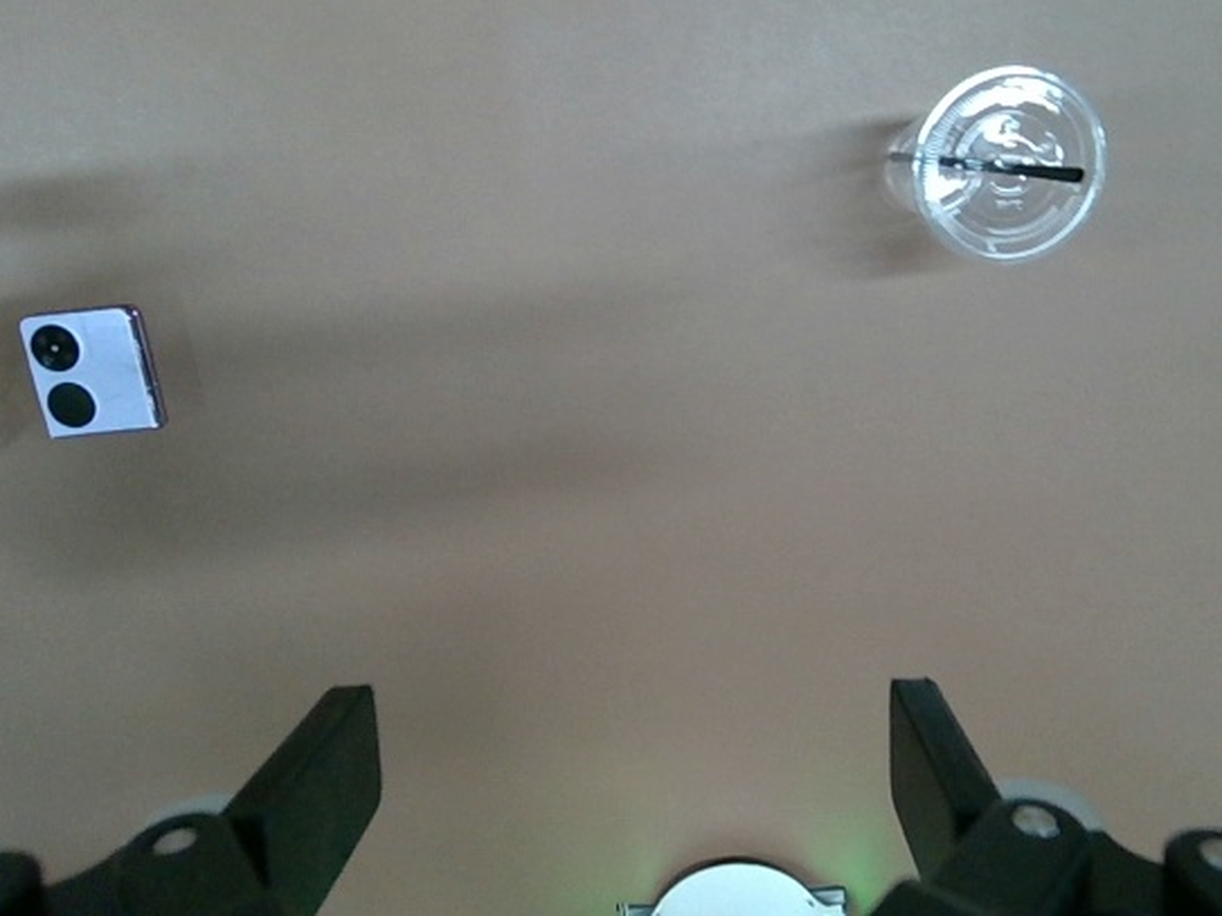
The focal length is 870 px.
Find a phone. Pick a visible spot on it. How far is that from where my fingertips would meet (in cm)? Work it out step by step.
Where the fingertips would meet: pixel (634, 696), depth: about 16.4 cm
Phone: pixel (93, 372), depth: about 57.7 cm
Ahead = object depth - fingertip depth = 57.7 - 16.4 = 41.3 cm
Right of the fingertips: about -38.9 cm
Down from the fingertips: about -6.4 cm
Straight-line distance = sqrt(ahead^2 + right^2 + down^2) = sqrt(41.3^2 + (-38.9)^2 + (-6.4)^2) = 57.1 cm
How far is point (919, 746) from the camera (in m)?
0.129
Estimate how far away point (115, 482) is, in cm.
61.2
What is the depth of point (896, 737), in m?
0.146
